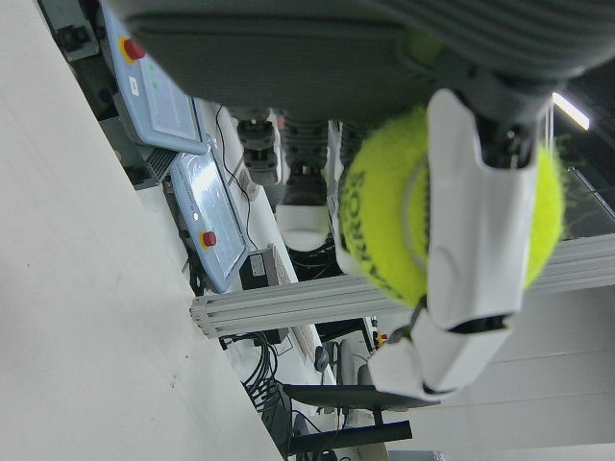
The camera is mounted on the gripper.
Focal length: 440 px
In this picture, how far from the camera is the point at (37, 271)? 424 mm.
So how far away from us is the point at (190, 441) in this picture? 619 mm.
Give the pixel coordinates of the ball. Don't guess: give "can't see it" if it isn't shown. (384, 230)
